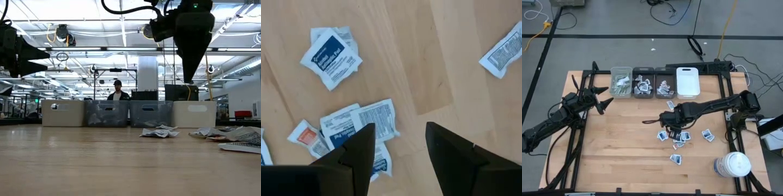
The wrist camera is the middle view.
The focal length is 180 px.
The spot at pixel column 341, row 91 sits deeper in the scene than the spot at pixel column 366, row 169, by 12.2 cm.
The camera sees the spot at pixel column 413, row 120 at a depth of 21.9 cm.
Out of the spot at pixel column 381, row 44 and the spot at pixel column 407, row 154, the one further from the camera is the spot at pixel column 407, row 154.
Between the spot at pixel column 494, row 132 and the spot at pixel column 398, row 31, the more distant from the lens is the spot at pixel column 494, row 132.
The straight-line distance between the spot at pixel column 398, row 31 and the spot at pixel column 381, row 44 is 2.4 cm.
